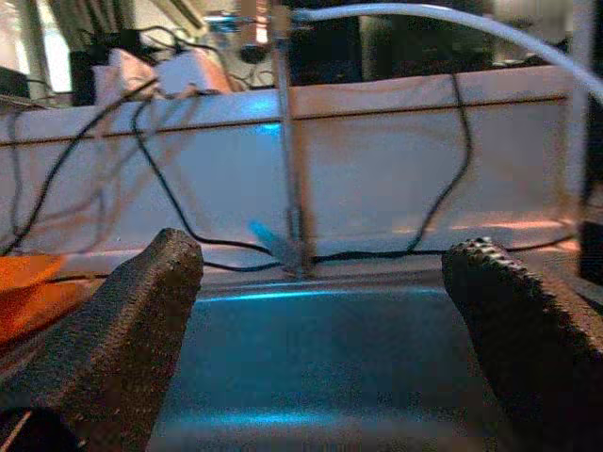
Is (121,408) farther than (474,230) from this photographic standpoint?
No

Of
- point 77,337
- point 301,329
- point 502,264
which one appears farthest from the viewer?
point 301,329

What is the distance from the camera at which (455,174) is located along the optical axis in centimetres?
47.4

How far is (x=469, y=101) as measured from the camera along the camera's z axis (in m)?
0.45

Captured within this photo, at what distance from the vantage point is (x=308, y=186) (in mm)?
492

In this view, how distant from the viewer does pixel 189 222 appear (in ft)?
1.71

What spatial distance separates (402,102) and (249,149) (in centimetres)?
19.9

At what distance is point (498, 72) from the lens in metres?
0.44

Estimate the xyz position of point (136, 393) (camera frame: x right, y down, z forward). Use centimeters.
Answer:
(-2.9, 3.0, 6.6)

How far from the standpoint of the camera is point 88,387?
2.17 inches

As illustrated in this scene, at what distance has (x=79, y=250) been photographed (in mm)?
540

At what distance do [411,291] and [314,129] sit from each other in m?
0.23

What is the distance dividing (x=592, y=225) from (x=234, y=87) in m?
0.43

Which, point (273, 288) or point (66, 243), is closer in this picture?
point (273, 288)

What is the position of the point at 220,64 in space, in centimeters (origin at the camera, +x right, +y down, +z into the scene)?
(-10.2, -20.5, 48.8)

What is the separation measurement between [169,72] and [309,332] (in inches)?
13.77

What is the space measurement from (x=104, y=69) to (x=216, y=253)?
0.30m

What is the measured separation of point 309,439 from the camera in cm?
41.9

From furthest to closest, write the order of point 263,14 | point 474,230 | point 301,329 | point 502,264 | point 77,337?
point 474,230
point 301,329
point 263,14
point 502,264
point 77,337

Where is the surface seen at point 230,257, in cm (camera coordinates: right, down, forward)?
(-9.3, 4.7, 50.9)

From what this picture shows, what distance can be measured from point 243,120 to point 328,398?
0.35 m

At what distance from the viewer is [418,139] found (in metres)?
0.47

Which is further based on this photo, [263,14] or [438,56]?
[438,56]
